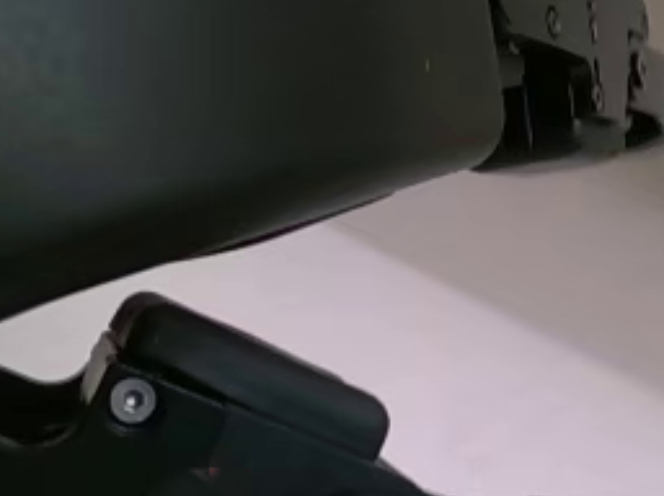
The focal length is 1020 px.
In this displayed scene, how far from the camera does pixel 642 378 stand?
1.574ft

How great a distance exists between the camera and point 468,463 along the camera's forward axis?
0.386 meters

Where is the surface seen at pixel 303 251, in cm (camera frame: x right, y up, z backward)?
(-1.2, -0.3, -46.7)

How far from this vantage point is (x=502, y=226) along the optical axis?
483 millimetres

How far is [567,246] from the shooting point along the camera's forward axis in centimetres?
48.4

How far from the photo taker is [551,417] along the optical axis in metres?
0.432

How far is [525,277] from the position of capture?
482 millimetres

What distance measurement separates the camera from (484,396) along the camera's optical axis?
0.426 metres

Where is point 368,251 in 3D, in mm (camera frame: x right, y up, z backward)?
(18, -2, -484)

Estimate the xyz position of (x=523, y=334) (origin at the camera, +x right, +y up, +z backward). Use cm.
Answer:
(9.1, -4.1, -47.6)

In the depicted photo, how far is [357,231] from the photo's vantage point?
0.488m

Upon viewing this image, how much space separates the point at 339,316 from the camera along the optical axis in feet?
1.428
